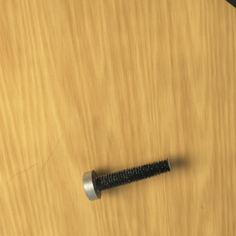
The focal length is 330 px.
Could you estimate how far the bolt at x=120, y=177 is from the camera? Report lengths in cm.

20.8 cm

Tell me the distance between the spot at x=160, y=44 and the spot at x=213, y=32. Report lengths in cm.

3.2 cm

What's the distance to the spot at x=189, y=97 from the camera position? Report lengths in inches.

8.1 in

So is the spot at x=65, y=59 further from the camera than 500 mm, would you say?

no

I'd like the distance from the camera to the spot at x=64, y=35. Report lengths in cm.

20.4 cm

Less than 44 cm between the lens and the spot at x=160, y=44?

yes

